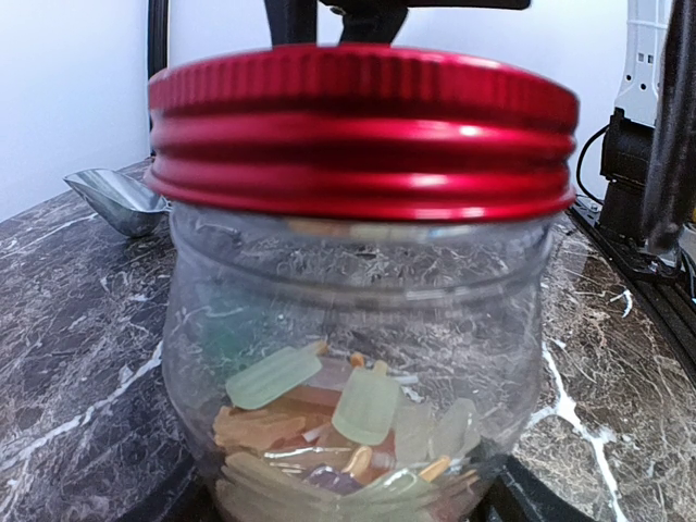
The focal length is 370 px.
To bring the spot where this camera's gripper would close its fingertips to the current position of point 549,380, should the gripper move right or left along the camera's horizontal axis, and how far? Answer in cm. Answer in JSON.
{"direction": "right", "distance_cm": 11.3}

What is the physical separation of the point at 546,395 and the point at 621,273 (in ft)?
0.719

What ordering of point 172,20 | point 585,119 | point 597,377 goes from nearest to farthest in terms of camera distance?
1. point 597,377
2. point 585,119
3. point 172,20

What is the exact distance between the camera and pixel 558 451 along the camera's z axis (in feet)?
0.438

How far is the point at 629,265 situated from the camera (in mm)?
286

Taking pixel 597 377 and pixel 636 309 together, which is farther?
pixel 636 309

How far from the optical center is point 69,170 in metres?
0.475

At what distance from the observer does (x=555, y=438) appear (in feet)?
0.462

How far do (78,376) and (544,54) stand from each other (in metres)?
0.674

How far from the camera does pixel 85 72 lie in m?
0.455

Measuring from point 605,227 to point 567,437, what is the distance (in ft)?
1.057

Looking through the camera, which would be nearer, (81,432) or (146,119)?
(81,432)

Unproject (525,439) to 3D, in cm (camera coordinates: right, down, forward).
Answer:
(8.5, 8.1, 14.2)

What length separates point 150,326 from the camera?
0.665ft

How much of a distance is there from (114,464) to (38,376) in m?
0.082

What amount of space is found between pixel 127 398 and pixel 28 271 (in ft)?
0.650

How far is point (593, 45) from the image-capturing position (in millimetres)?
429

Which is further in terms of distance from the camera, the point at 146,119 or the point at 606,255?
the point at 146,119

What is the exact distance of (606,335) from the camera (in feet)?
0.686

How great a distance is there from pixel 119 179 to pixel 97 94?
13.16 inches

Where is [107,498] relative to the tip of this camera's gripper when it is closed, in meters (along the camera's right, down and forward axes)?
(-0.092, 0.037, 0.012)

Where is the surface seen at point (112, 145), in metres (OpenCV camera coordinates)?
(-0.404, -0.210, 0.561)

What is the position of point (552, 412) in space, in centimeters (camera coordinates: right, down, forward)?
(10.7, 7.5, 15.5)

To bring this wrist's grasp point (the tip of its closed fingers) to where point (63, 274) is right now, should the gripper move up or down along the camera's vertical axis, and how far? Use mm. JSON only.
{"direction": "up", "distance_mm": 44}

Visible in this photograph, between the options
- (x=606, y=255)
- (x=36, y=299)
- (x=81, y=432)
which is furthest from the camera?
(x=606, y=255)

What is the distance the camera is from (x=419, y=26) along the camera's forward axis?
499 mm

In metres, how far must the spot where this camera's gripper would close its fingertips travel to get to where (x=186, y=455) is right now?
0.079
